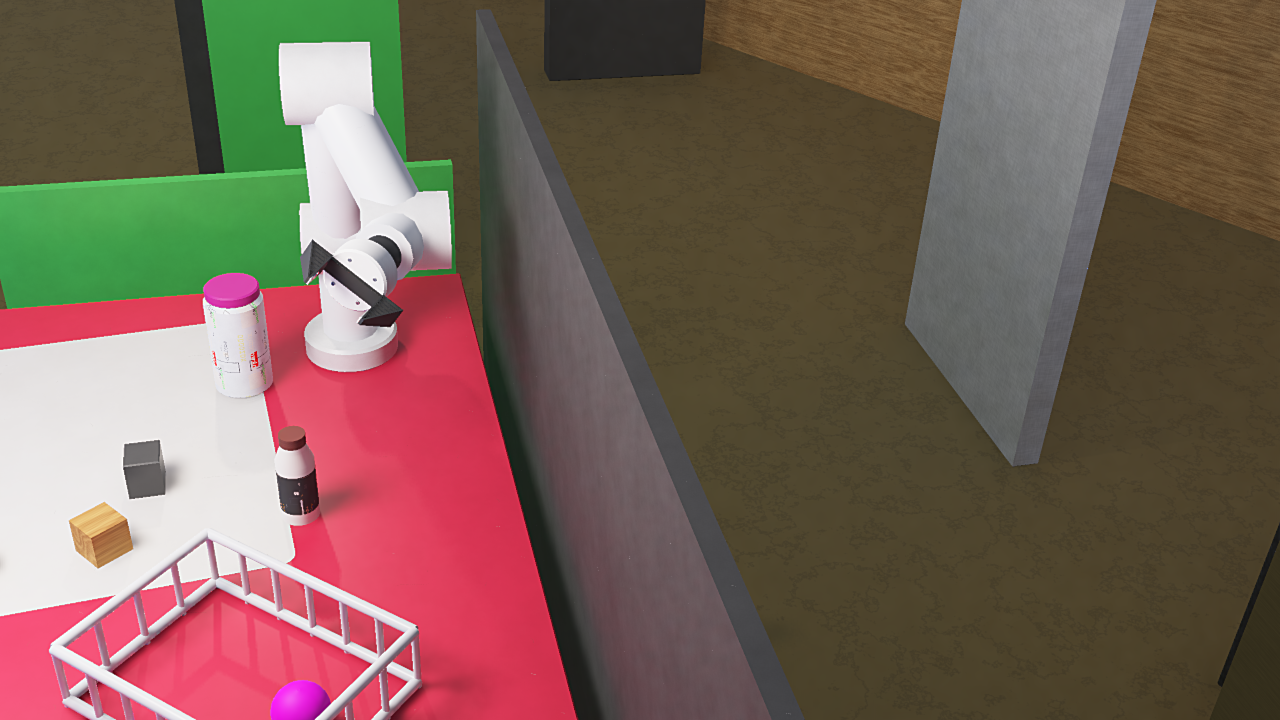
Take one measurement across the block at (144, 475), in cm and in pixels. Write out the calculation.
Real size ≈ 6.3 cm
Opposite edges: (141, 442), (147, 496)
Apparent size = sqrt((147 - 141)^2 + (496 - 442)^2) = 54 px
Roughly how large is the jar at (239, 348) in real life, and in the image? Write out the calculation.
Real size ≈ 16.2 cm
Opposite edges: (229, 273), (246, 397)
Apparent size = sqrt((246 - 229)^2 + (397 - 273)^2) = 125 px
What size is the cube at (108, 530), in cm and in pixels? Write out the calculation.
Real size ≈ 6.5 cm
Opposite edges: (75, 548), (127, 521)
Apparent size = sqrt((127 - 75)^2 + (548 - 521)^2) = 59 px
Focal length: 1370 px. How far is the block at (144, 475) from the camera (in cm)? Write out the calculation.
Depth = focal length * real size / apparent size = 1370 * 6.3 / 54 = 159.8 cm
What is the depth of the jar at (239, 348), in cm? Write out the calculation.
Depth = focal length * real size / apparent size = 1370 * 16.2 / 125 = 177.6 cm
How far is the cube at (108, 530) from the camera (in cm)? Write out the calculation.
Depth = focal length * real size / apparent size = 1370 * 6.5 / 59 = 150.9 cm
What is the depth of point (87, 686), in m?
1.347
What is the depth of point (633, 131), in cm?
458.9
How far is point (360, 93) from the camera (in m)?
1.581
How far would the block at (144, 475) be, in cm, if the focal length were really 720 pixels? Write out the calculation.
Depth = focal length * real size / apparent size = 720 * 6.3 / 54 = 84.0 cm
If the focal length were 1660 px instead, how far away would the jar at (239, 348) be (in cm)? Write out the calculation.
Depth = focal length * real size / apparent size = 1660 * 16.2 / 125 = 215.1 cm
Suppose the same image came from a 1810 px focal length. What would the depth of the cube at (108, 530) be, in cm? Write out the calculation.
Depth = focal length * real size / apparent size = 1810 * 6.5 / 59 = 199.4 cm
